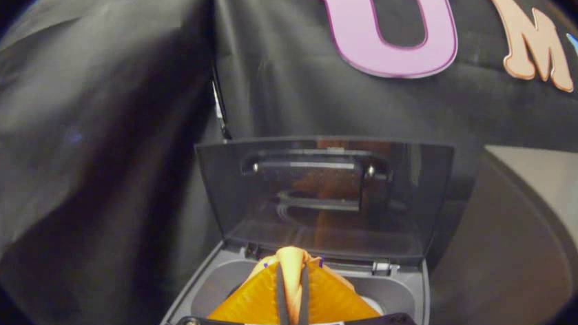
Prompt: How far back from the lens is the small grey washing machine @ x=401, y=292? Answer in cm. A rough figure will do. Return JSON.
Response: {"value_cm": 25}

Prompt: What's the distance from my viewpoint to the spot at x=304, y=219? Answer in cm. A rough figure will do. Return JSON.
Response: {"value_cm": 30}

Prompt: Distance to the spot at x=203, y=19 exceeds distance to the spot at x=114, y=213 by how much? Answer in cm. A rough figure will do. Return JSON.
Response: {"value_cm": 11}

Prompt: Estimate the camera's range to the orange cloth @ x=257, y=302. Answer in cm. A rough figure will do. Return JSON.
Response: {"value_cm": 8}

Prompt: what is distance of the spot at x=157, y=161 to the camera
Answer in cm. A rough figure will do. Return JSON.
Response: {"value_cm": 39}

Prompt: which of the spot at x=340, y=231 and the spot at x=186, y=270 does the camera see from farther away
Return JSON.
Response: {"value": "spot at x=186, y=270"}

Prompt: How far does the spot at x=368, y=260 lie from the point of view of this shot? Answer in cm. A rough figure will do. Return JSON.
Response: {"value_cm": 29}

